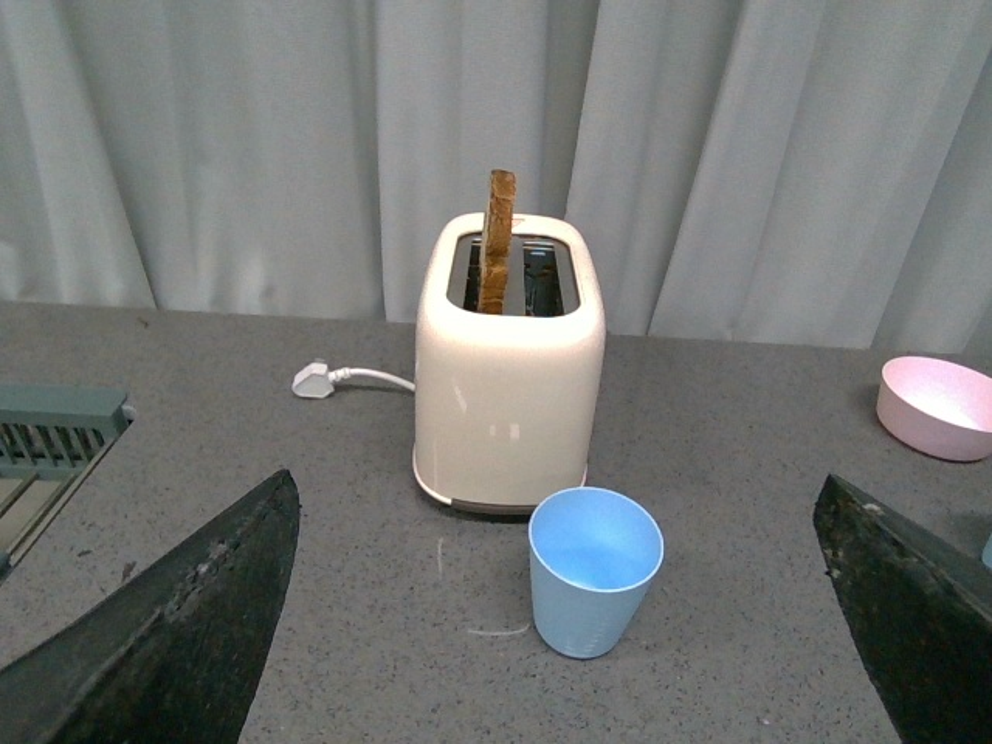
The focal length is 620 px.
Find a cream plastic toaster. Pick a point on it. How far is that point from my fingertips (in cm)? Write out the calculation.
Where the fingertips would meet: at (549, 511), depth ≈ 10.2 cm
Cream plastic toaster: at (509, 372), depth ≈ 39.3 cm
Forward = object depth - fingertip depth = 39.3 - 10.2 = 29.1 cm
Right of the fingertips ≈ 0.0 cm
Down from the fingertips ≈ -2.7 cm
Total distance = √(forward² + right² + down²) = √(29.1² + 0.0² + (-2.7)²) = 29.2 cm
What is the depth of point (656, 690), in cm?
36.4
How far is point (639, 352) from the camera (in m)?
0.69
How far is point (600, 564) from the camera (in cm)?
40.5
